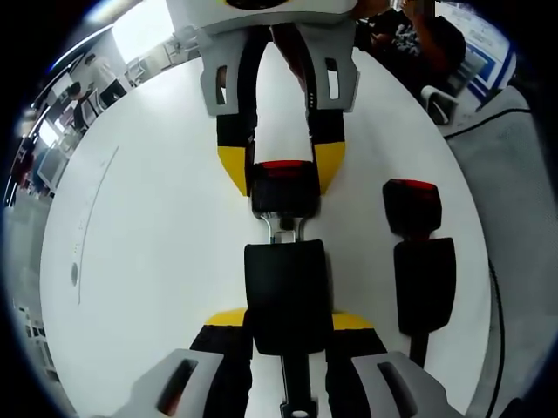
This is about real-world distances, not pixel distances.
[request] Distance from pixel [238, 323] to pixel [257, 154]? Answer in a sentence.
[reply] I get 15 cm.
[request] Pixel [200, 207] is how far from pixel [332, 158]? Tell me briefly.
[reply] Around 12 cm, point to point.
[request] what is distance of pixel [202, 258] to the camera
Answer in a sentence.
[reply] It's roughly 14 cm from the lens.
